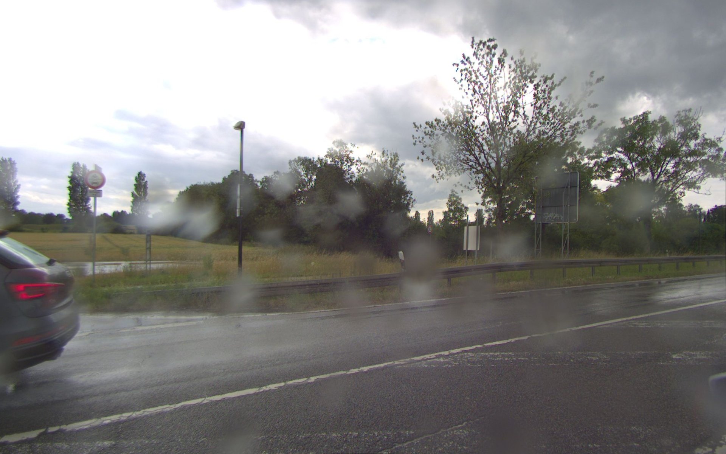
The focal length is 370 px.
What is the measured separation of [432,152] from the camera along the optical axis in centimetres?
2274

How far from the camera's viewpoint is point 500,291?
32.6ft

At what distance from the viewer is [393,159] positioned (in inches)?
1475

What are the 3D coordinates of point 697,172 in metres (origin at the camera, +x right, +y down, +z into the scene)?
(25.01, -4.13, 28.12)

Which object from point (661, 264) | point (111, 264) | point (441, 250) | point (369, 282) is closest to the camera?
point (111, 264)

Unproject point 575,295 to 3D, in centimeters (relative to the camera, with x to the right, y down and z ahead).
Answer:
(518, 156, 920)

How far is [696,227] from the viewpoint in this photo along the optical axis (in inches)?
2039

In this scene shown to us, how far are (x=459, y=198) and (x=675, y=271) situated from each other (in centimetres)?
2398

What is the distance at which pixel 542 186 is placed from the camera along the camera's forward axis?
22.2 meters

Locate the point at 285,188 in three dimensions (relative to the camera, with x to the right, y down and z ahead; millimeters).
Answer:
(-9987, -4921, 46228)

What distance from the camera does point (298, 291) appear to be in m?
9.19

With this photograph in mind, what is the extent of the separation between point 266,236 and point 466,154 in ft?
125

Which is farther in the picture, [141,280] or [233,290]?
[233,290]

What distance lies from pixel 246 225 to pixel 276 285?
52.6m

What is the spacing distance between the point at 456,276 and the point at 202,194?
67.3 metres

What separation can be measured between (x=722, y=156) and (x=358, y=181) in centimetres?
2675

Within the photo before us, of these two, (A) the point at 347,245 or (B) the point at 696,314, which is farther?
(A) the point at 347,245

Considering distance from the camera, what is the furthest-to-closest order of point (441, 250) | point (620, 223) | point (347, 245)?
point (620, 223) > point (441, 250) > point (347, 245)

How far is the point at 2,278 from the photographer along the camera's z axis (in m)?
3.09

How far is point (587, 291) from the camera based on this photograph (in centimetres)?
947

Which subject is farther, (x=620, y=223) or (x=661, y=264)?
(x=620, y=223)

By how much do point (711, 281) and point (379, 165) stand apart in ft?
92.4

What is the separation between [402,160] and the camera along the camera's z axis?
125ft
